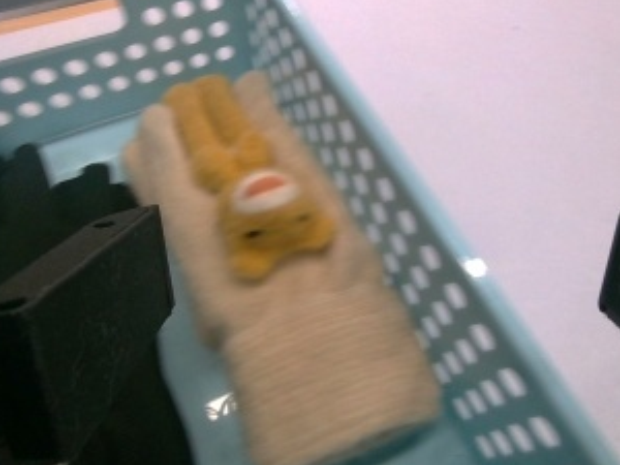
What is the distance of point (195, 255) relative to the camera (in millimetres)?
182

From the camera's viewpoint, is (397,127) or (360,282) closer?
(360,282)

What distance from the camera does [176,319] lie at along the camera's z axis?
0.674 feet

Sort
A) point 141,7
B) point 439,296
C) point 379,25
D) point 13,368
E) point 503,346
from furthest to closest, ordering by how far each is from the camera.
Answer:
point 379,25, point 141,7, point 439,296, point 503,346, point 13,368

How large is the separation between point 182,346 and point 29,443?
13.7cm

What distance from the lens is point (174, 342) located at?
0.20 m

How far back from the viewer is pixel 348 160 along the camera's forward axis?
0.18 metres

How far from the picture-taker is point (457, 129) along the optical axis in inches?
10.44

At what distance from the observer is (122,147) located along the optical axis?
0.24 meters

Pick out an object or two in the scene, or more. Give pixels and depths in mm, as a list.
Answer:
- perforated wall (437, 288): 153 mm
- cream knitted glove (321, 368): 157 mm
- dark glove (11, 195): 218 mm

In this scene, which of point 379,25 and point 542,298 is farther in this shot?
point 379,25

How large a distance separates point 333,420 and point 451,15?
296mm

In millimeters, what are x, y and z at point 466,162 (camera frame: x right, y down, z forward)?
(91, -41, 252)

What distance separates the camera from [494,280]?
216mm

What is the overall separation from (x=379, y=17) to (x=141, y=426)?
0.29 metres

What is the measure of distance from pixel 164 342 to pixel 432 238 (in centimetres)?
12.5

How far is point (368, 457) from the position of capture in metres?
0.18

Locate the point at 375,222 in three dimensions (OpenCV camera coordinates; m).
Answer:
(0.027, -0.004, 0.181)
